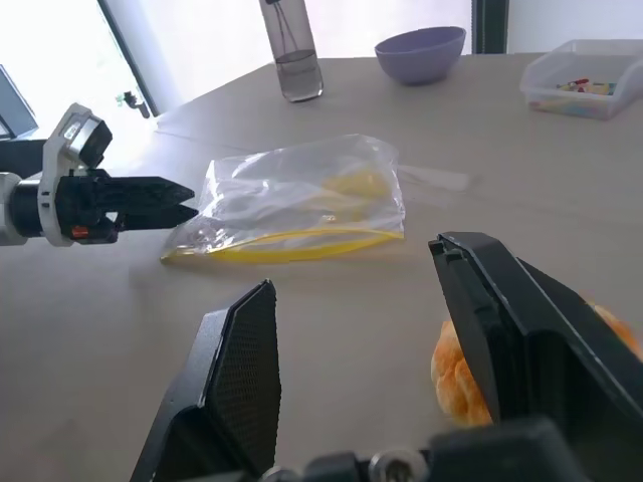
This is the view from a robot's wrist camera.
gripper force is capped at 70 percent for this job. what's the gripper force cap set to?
70 percent
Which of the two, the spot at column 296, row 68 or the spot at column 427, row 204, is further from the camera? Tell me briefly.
The spot at column 296, row 68.
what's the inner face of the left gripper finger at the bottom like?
it has a fine, textured grid-like pattern.
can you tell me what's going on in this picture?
two robot grippers are over a grey table with a clear yellow-edged zip bag, a golden-brown bread-like item, a purple bowl, a clear glass container and a plastic bin.
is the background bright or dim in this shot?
it's very bright, with the left side looking washed out.
